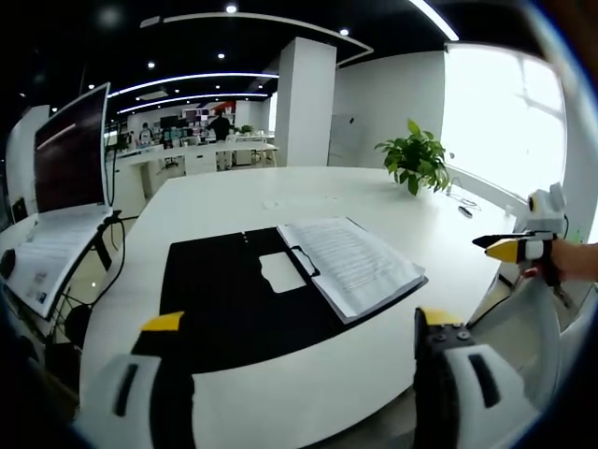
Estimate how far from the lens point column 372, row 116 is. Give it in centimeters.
281.2
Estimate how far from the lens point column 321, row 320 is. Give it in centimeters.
26.5
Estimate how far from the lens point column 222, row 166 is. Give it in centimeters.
446.0
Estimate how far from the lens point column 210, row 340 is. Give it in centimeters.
21.2
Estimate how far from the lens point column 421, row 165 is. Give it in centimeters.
70.6
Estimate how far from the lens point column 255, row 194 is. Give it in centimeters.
73.2
